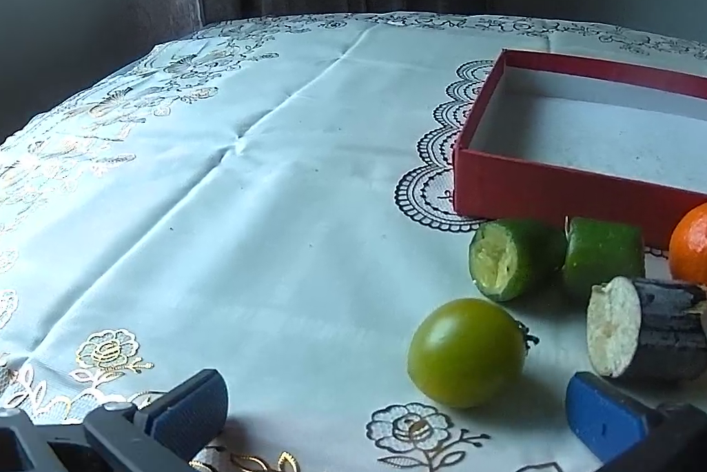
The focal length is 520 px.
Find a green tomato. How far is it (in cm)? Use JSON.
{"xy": [467, 350], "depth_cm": 14.4}
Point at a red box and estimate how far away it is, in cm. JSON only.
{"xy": [555, 125], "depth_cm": 32.4}
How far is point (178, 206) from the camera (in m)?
0.262
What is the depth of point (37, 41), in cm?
63.9
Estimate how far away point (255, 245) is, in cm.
23.1
